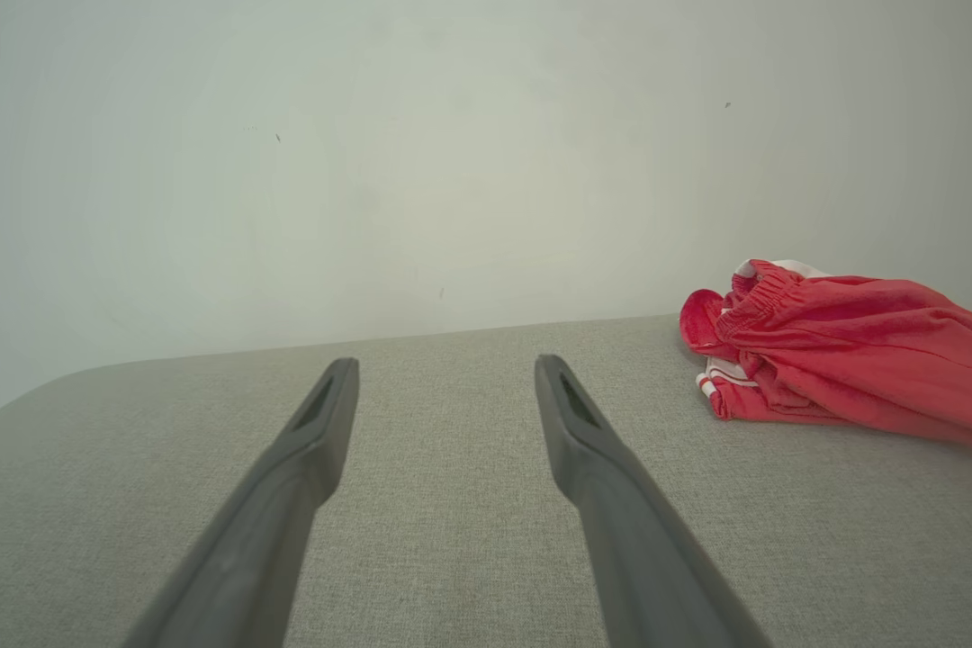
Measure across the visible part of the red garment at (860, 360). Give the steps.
Physical span ≈ 9.6 cm
Edges: (853, 422), (871, 278)
Apparent span = sqrt((871 - 853)^2 + (422 - 278)^2) = 145 px
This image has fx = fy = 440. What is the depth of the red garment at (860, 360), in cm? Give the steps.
Distance from the camera = focal length * physical span / apparent span = 440 * 9.6 / 145 = 29.1 cm
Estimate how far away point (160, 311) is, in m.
0.742
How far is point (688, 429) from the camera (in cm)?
29.9
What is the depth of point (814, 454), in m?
0.267
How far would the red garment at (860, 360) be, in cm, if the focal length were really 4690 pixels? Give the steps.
Distance from the camera = focal length * physical span / apparent span = 4690 * 9.6 / 145 = 310.5 cm
